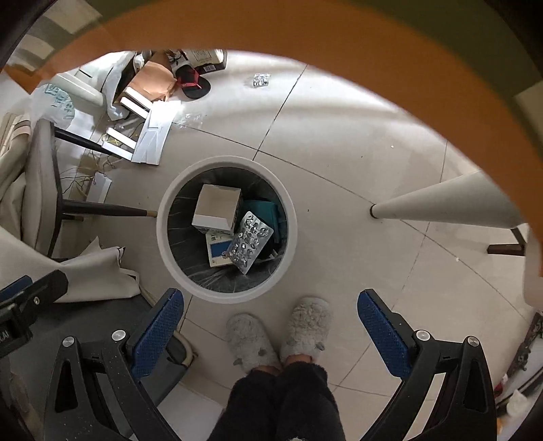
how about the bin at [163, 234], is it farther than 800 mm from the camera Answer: No.
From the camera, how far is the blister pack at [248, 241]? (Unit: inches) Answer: About 15.6 in.
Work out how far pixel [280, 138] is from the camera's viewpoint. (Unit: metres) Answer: About 0.588 m.
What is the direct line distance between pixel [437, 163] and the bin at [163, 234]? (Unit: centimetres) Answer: About 82.2 cm.
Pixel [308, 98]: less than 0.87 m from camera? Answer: Yes.
